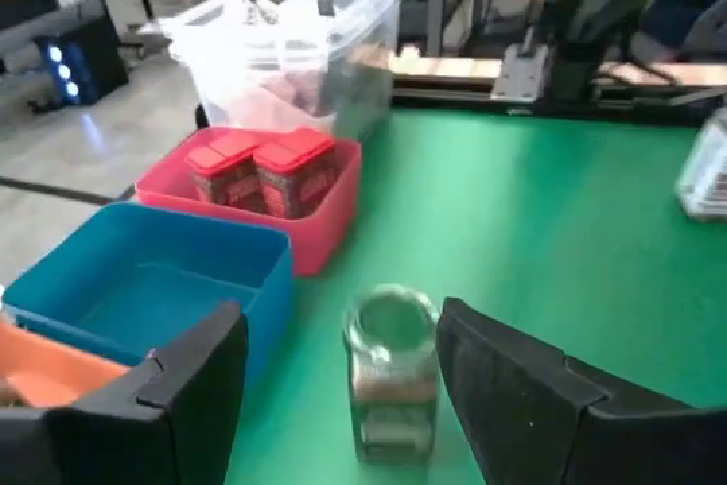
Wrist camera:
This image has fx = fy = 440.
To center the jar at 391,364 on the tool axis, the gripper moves 3 cm to the right and 5 cm down.
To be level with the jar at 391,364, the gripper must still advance 6 cm.
